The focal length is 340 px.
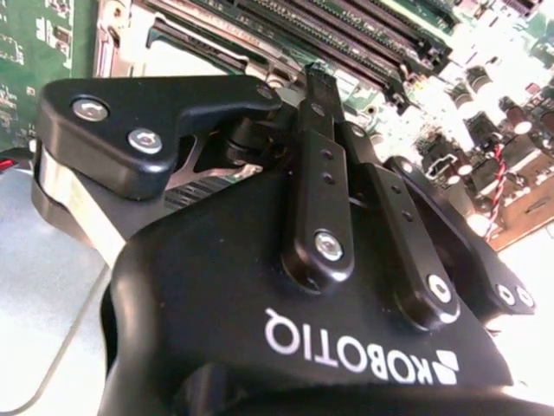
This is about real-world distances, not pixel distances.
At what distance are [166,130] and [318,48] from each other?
0.254ft

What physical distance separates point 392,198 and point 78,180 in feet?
0.279

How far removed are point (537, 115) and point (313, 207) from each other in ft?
0.424

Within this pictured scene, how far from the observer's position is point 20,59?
14.0 centimetres

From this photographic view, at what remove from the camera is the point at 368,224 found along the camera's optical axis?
0.330 ft

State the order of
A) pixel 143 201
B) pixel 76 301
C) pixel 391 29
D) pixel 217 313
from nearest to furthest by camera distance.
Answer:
pixel 217 313, pixel 143 201, pixel 391 29, pixel 76 301

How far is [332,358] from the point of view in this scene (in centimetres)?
6.4

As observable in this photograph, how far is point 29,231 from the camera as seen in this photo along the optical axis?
0.198 meters

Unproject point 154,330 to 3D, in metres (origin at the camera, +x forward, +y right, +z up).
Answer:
(0.057, -0.020, -0.021)

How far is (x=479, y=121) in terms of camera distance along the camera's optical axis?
5.91 inches

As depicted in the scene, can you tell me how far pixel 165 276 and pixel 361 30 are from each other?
0.384 feet

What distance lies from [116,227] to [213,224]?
22 mm

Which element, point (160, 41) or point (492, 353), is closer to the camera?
point (492, 353)

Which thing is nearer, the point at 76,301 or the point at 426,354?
the point at 426,354

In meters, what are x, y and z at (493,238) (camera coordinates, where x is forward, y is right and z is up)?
(0.164, 0.105, -0.017)

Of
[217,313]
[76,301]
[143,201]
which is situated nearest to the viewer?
[217,313]

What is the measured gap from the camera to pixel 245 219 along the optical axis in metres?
0.081

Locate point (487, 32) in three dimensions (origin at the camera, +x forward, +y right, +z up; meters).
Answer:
(0.130, 0.081, 0.065)

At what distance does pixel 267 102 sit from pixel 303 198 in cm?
5.4

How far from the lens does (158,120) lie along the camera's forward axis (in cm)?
9.2

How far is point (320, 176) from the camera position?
9.4 cm

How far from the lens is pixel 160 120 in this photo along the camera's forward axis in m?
0.092

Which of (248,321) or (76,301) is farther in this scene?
(76,301)
